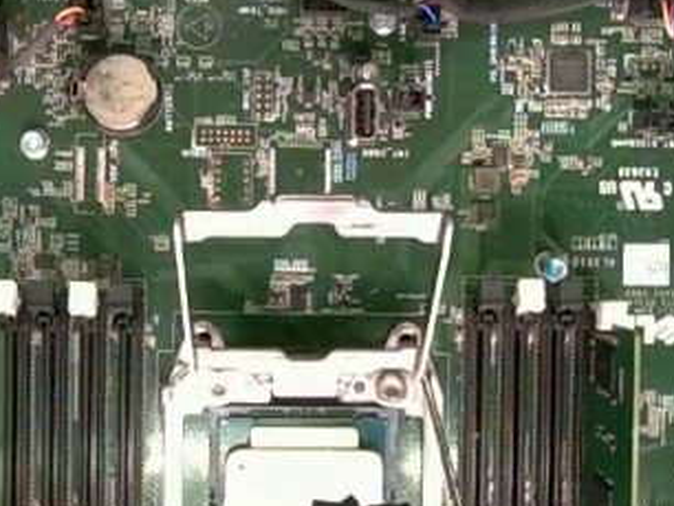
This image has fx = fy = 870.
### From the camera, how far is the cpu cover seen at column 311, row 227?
About 23.9 centimetres from the camera.

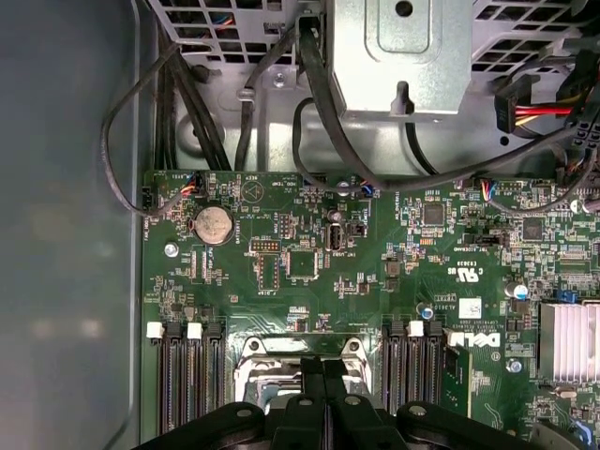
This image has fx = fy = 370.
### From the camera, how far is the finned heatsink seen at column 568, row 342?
About 19.9 centimetres from the camera.

